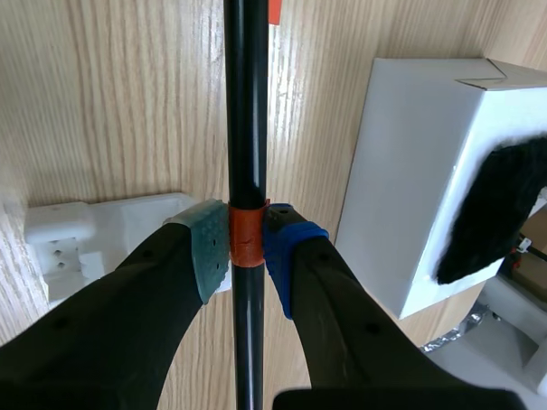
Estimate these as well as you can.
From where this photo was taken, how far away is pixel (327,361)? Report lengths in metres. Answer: 0.068
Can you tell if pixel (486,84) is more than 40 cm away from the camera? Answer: no
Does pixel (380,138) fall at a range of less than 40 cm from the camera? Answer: yes
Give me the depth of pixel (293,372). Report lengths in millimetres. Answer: 377
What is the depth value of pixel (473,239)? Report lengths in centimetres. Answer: 21.2
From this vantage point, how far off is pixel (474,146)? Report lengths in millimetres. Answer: 173
